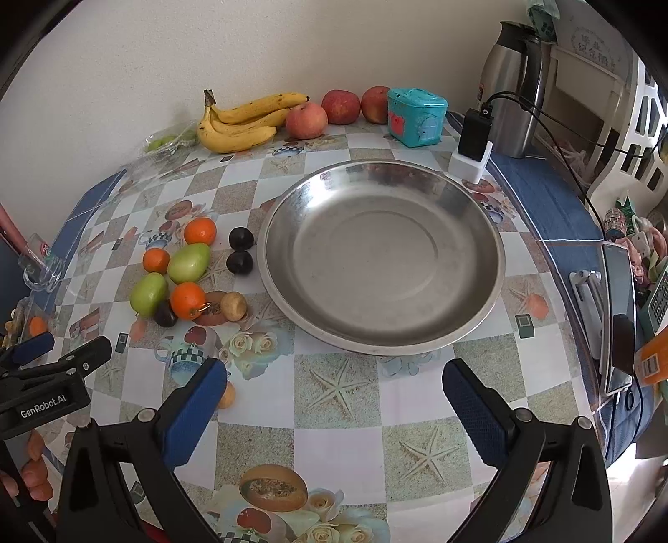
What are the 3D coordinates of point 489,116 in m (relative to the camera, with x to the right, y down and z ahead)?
(0.201, -0.219, 0.229)

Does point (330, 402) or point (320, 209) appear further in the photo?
point (320, 209)

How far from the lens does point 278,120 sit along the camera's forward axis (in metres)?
0.396

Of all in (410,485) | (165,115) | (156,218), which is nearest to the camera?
(410,485)

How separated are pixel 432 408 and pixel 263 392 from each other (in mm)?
135

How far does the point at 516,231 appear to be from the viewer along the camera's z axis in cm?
25.2

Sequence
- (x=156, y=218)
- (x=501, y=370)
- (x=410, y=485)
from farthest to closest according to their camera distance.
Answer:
1. (x=156, y=218)
2. (x=501, y=370)
3. (x=410, y=485)

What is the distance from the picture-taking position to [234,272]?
247 millimetres

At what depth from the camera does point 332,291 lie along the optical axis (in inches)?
9.20

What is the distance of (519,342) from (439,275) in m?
0.103

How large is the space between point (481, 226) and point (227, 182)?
0.346m

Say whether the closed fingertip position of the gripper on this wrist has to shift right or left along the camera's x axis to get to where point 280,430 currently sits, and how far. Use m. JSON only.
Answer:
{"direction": "left", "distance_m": 0.042}

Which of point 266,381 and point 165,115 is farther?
point 165,115

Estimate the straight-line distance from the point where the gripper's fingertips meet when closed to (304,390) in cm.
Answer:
7.9

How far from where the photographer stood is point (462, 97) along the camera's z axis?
40.5cm

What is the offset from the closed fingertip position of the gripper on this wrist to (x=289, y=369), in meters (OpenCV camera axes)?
(-0.037, 0.030, 0.071)

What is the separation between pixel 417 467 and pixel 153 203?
1.683 ft

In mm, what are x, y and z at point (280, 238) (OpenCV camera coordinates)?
(-52, -49, 252)

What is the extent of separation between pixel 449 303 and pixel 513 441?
0.173 m

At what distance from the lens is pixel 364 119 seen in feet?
1.409

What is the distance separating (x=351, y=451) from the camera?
0.161m

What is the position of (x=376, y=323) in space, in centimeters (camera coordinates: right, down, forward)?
(3.7, 3.1, 21.4)

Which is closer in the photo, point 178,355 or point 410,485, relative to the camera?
point 410,485

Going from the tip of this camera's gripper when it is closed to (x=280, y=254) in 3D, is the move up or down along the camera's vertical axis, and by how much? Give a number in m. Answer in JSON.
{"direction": "up", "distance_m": 0.068}

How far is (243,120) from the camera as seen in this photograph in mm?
401

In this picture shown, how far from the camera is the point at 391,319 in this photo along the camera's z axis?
0.215 metres

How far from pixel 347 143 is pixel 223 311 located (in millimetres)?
323
